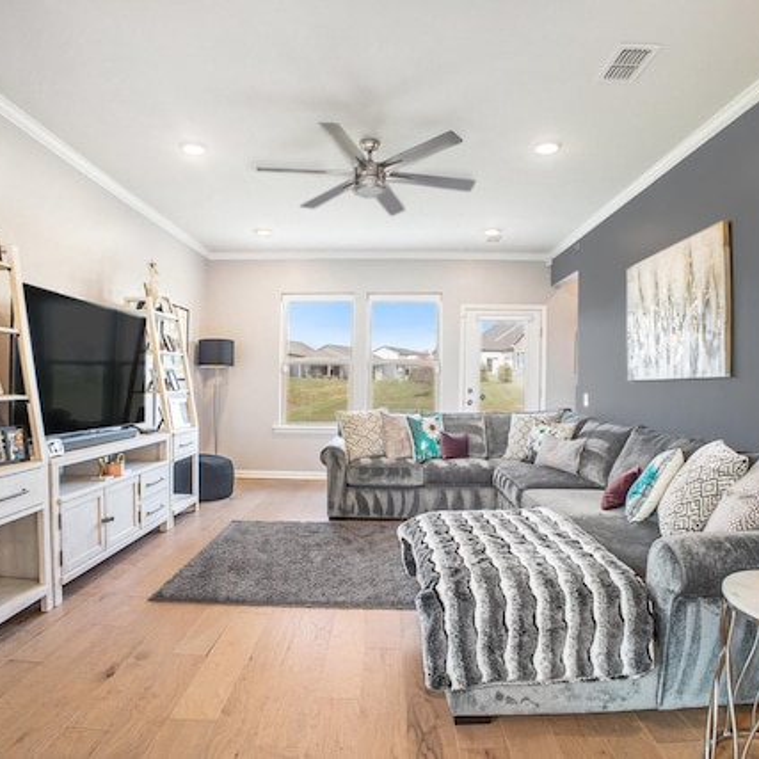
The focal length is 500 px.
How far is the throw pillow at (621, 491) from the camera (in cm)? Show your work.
Opposite edges: (632, 468), (608, 511)
True span: about 27.7 cm
Apparent span = sqrt((632 - 608)^2 + (511 - 468)^2) = 49 px
Distance = focal length * true span / apparent span = 500 * 27.7 / 49 = 282.7 cm
